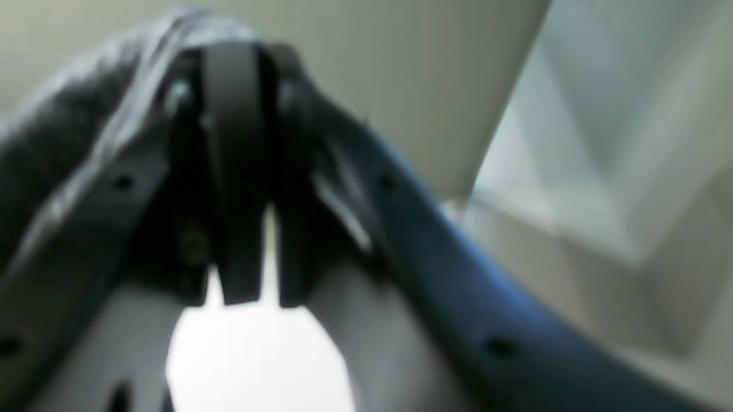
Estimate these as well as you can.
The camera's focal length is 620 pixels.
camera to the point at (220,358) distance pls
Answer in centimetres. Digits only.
41.6
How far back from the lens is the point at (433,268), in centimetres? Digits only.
7.1
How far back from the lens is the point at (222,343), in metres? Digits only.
0.425
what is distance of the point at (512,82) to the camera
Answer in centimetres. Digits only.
46.9
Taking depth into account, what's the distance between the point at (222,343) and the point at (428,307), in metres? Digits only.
0.383
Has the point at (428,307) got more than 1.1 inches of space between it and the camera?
Yep
